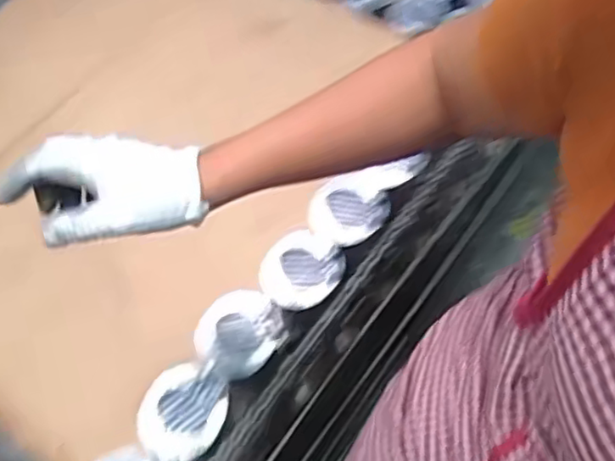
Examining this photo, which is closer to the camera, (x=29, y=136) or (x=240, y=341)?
(x=240, y=341)

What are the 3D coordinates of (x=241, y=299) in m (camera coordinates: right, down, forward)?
(-0.075, 0.078, 0.736)

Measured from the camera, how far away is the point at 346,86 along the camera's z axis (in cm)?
46.8

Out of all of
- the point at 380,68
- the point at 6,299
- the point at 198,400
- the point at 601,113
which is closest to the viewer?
the point at 601,113

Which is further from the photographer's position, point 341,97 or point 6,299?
point 6,299

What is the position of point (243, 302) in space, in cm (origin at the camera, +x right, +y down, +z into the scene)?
(-7.2, 8.1, 73.5)

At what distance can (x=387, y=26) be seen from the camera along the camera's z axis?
1.06 meters

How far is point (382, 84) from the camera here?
45.2 centimetres

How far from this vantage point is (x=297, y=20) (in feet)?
3.55

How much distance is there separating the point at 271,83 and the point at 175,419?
0.55 meters

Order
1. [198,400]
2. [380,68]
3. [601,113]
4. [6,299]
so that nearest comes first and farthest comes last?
[601,113] → [380,68] → [198,400] → [6,299]

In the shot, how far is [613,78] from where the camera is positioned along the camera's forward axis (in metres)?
0.25

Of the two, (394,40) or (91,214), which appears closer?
(91,214)

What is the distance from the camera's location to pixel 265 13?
1.10 m

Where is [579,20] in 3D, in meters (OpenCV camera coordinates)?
(0.101, -0.078, 0.241)

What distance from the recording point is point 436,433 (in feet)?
1.55

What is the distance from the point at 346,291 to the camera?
0.77 meters

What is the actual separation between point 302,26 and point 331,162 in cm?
65.5

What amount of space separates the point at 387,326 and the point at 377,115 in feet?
1.72

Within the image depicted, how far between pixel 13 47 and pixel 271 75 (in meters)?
0.62

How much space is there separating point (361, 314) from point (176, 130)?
15.31 inches

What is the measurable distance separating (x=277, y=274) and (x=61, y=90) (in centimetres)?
86.7

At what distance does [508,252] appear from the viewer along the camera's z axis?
1.25 meters
